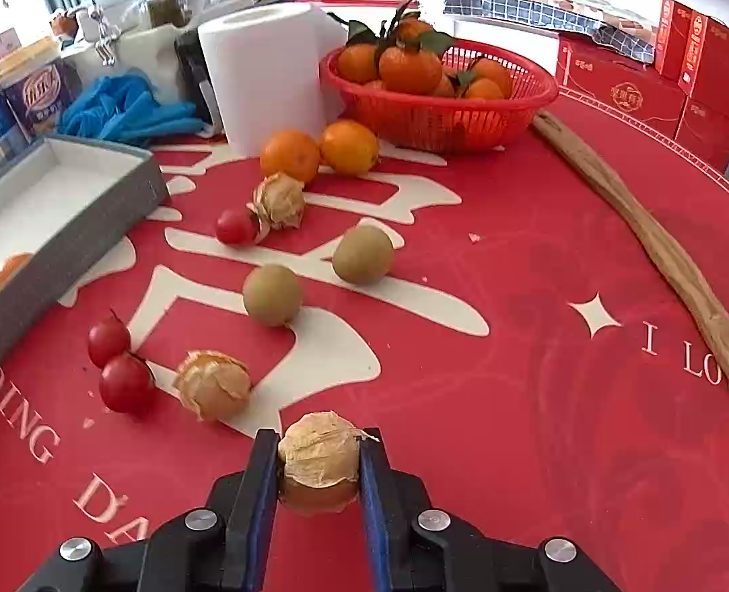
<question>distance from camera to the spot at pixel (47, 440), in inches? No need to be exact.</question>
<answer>5</answer>
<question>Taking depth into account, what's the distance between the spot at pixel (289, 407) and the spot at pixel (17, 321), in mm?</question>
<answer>167</answer>
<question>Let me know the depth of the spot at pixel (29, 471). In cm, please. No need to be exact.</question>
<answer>13</answer>
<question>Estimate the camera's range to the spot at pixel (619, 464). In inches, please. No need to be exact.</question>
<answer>5</answer>
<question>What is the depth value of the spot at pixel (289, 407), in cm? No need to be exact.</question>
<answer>15</answer>
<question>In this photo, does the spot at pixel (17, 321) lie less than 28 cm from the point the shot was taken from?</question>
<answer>yes</answer>
